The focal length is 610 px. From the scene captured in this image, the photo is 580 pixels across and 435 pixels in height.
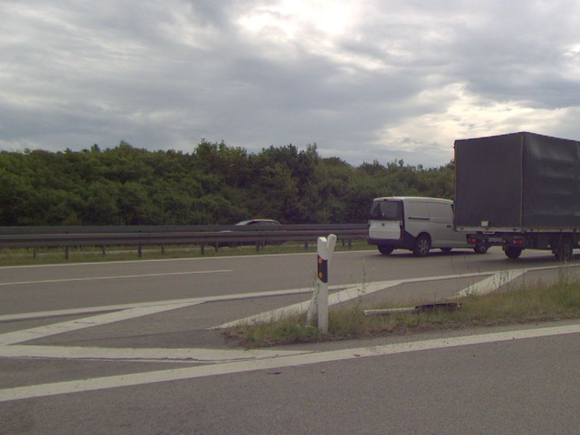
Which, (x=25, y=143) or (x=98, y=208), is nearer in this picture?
(x=98, y=208)

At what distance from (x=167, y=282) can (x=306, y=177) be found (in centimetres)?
3539

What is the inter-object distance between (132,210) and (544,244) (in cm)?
2558

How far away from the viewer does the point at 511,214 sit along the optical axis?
15.2 meters

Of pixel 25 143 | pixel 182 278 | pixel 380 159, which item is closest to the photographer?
pixel 182 278

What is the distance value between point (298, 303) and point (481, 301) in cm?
252

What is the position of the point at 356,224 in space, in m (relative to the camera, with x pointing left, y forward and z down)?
(-1.92, 17.33, 0.21)

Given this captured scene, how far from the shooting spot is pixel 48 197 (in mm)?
34350

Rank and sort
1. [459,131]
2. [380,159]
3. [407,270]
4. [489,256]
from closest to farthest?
[407,270]
[459,131]
[489,256]
[380,159]

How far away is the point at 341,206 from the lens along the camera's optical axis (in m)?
19.0

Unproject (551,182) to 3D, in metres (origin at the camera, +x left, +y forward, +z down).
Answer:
(-7.29, 16.40, -0.92)

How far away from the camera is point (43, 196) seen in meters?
34.0

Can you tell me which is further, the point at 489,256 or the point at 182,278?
the point at 489,256

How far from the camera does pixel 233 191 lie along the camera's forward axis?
140 ft

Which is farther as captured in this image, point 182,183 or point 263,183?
point 263,183

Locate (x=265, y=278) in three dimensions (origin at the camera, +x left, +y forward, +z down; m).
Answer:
(0.45, 11.72, 1.11)

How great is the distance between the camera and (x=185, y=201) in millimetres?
38522

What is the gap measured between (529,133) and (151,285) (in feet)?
34.6

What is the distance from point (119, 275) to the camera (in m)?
12.2

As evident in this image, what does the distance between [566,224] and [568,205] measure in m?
0.54

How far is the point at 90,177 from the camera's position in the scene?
37.9 m

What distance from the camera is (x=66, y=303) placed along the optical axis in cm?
864

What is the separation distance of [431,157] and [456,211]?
1.73 metres
